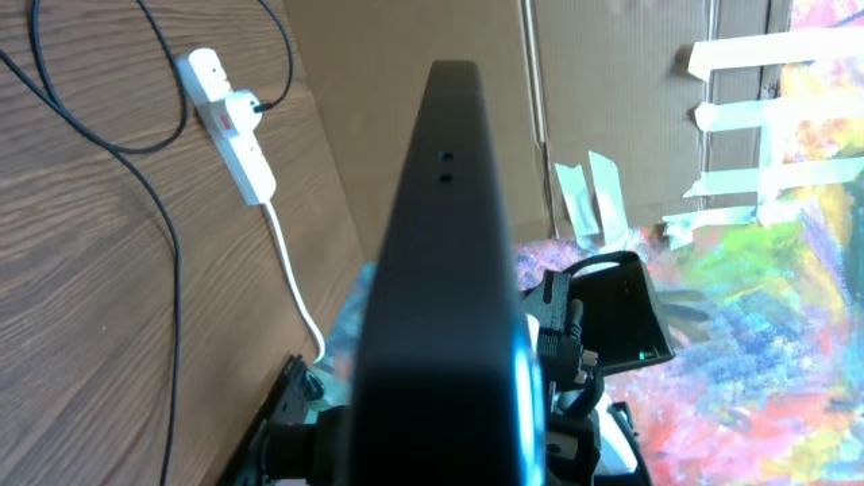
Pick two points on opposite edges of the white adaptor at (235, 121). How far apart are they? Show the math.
Real span ≈ 20.4 cm
Opposite edges: (198, 49), (273, 192)
Apparent span = √((273 − 198)² + (192 − 49)²) = 161 px
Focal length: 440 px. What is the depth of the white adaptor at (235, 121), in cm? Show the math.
Depth = focal length × real span / apparent span = 440 × 20.4 / 161 = 55.8 cm
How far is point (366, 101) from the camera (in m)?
0.887
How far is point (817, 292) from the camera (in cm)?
97.9
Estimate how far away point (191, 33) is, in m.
0.555
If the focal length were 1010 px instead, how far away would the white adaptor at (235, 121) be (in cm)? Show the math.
Depth = focal length × real span / apparent span = 1010 × 20.4 / 161 = 128.0 cm
